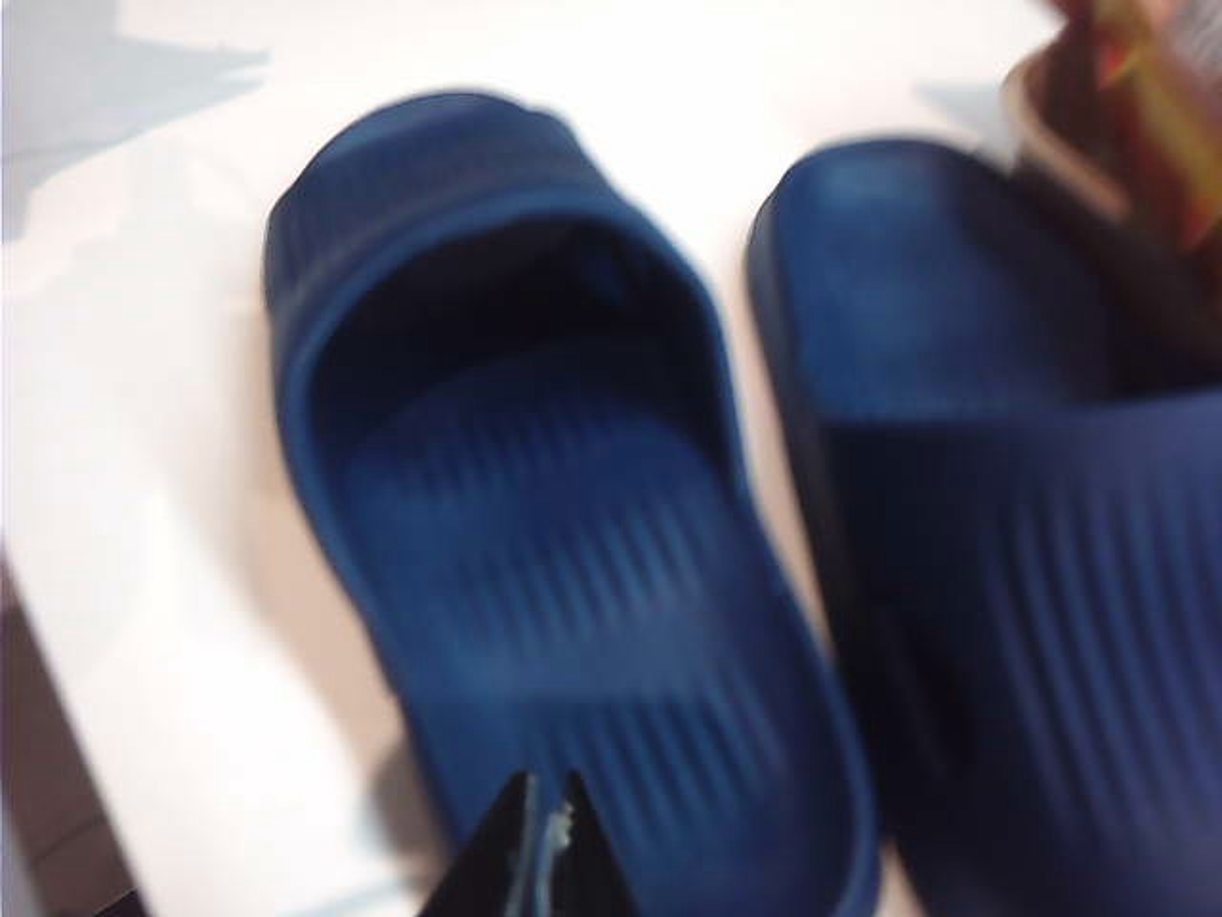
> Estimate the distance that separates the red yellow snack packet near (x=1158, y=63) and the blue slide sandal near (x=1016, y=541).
Approximately 5.3 inches.
